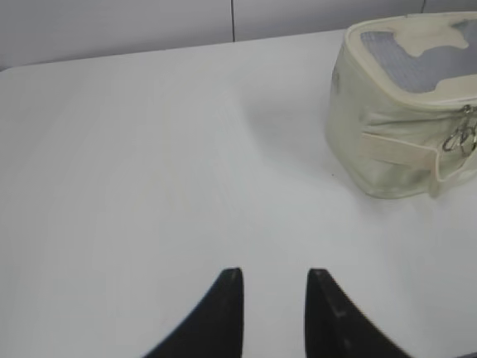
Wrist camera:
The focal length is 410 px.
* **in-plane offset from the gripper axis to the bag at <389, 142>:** 11.6 cm right, 2.7 cm down
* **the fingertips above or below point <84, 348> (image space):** above
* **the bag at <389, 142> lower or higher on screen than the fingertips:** higher
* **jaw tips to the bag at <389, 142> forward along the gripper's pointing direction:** 28.5 cm
